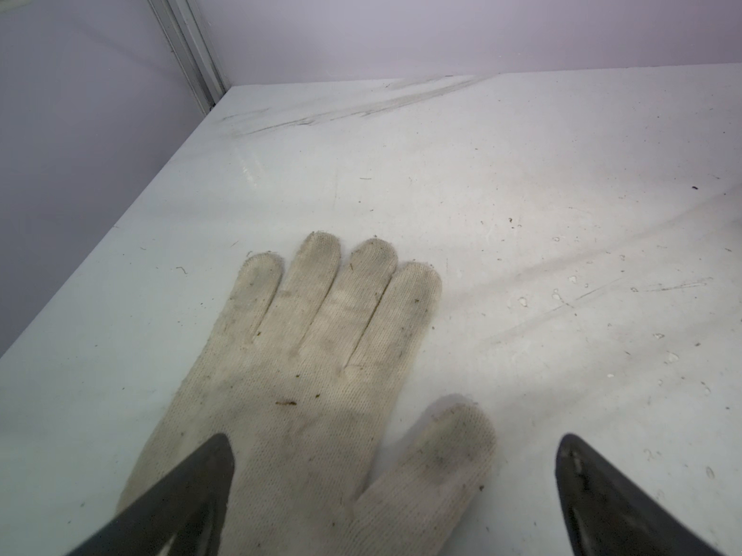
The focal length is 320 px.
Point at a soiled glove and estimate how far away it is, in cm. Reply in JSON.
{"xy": [296, 377], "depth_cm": 15.5}
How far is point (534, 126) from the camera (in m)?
0.282
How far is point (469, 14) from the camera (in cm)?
34.6
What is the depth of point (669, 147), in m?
0.249
